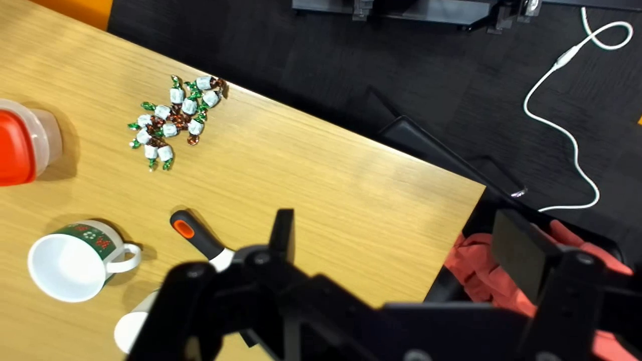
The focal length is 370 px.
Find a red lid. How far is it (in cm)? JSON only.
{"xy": [16, 148], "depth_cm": 53.0}
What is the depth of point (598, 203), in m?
1.480
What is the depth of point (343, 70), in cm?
134.0
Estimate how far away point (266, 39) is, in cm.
131.8
